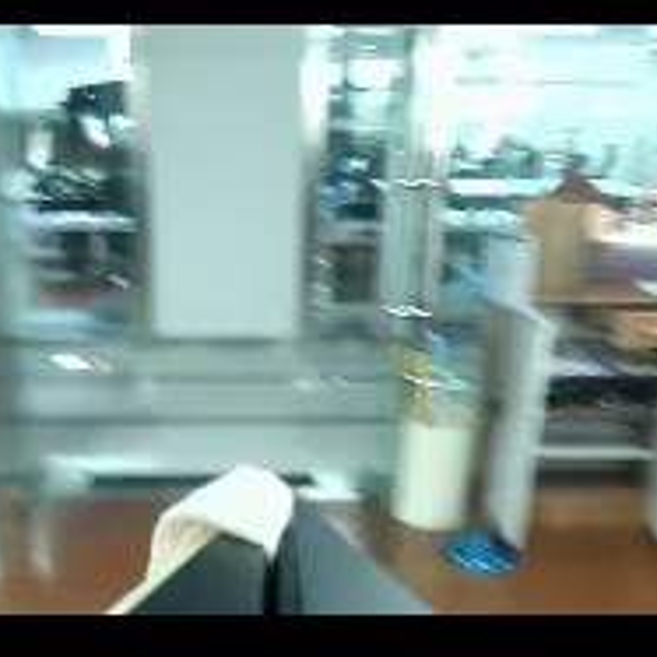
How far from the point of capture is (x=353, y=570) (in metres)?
0.148

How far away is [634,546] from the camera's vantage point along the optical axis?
139.3 cm

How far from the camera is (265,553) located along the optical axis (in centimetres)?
15.9

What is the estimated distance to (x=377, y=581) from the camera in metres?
0.144
